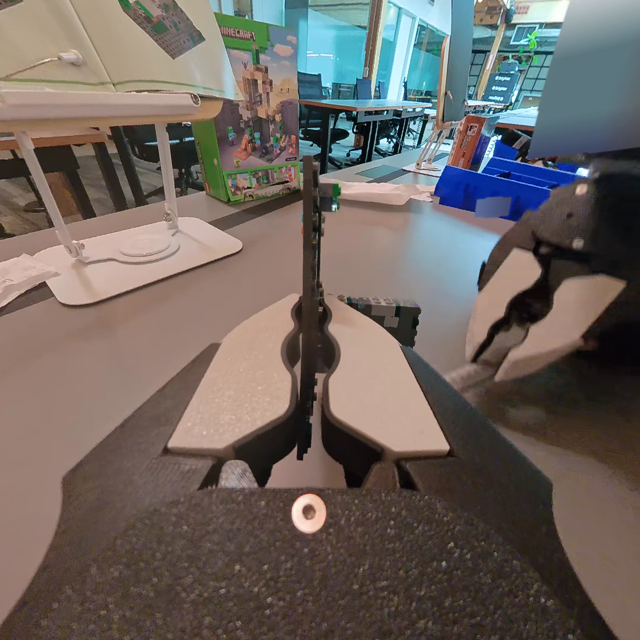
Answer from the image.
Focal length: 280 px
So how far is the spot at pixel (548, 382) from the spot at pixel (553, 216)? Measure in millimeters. roughly 144 mm
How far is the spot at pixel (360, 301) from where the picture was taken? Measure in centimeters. That's 20 cm.
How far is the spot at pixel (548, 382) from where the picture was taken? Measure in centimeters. It's about 26 cm away.
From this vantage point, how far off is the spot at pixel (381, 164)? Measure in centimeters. Close to 116 cm.
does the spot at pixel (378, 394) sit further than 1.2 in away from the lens yes
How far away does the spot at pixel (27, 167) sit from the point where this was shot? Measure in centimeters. Its depth is about 113 cm.
